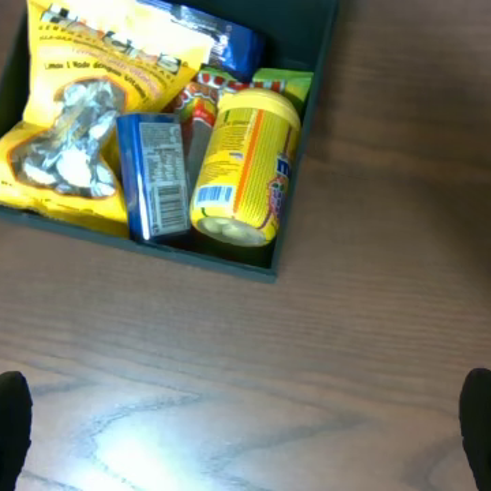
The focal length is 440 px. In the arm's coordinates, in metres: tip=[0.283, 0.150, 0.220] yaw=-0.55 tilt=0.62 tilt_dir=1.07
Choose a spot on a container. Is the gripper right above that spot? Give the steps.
Container: pixel (293, 22)
Where the gripper would land: (252, 353)
Error right in the picture ≈ 0.028 m
Error up in the picture ≈ 0.220 m
Picture right, in the arm's axes = (cos(yaw), sin(yaw)) = (cos(-0.55), sin(-0.55)) = (0.853, -0.523)
Picture up, in the arm's axes = (-sin(yaw), cos(yaw)) = (0.523, 0.853)
Move = error right · picture right + error up · picture up = 0.028 · (0.853, -0.523) + 0.220 · (0.523, 0.853) = (0.139, 0.173) m
New position = tip + move = (0.283, 0.150) + (0.139, 0.173) = (0.422, 0.323) m
Length of the move = √(0.139² + 0.173²) = 0.222 m
Lined up (within 0.02 m)? 0.222 ≥ 0.02, so no
